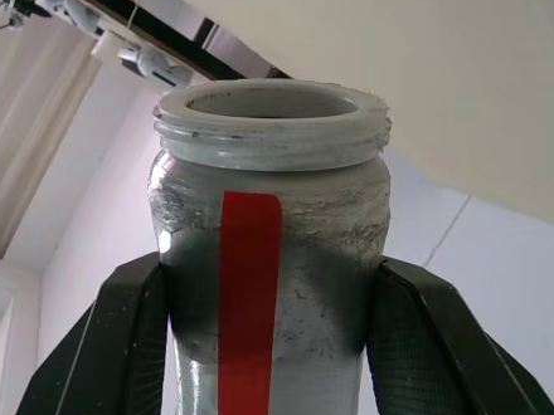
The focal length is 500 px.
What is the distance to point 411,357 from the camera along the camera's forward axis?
0.075m

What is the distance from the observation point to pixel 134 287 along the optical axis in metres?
0.076

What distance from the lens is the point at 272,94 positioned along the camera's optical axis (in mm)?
99

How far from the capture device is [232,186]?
74 mm

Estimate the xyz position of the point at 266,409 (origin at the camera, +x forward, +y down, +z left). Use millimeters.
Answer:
(83, 34, 2)

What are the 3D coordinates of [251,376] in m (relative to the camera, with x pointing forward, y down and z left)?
(0.081, 0.028, 0.004)

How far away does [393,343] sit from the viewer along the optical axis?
0.274 ft

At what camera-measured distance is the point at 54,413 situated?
5.7 cm

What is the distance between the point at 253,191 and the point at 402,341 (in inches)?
1.33

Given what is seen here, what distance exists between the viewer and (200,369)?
0.281 ft

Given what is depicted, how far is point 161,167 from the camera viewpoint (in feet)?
0.269

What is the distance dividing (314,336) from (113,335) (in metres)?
0.032

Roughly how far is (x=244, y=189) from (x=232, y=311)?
0.064 feet

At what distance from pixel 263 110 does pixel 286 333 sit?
1.76 inches

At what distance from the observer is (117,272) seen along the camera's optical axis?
0.086m

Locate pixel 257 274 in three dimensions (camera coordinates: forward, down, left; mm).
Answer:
(75, 10, 3)

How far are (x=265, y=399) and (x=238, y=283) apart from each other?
0.072 feet
